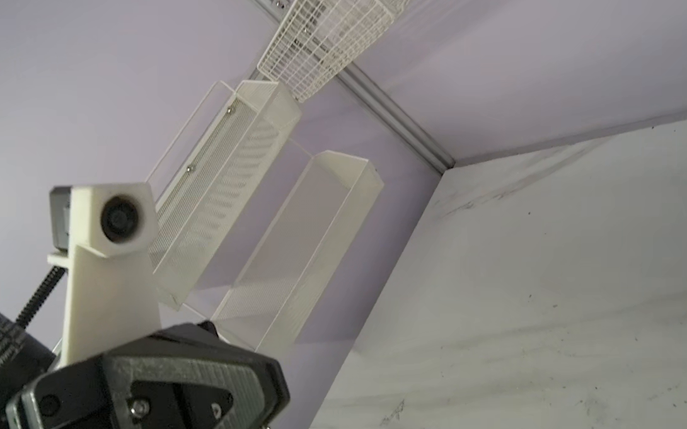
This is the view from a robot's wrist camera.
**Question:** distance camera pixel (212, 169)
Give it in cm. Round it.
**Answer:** 66 cm from the camera.

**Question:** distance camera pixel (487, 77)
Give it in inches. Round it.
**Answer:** Depth: 26 in.

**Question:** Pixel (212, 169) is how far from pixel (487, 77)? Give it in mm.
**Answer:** Looks like 434 mm.

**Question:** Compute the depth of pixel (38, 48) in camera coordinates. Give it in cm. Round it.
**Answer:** Depth: 58 cm.

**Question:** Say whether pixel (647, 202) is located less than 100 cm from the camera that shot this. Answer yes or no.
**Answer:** yes

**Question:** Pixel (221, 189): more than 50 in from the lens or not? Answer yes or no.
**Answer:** no

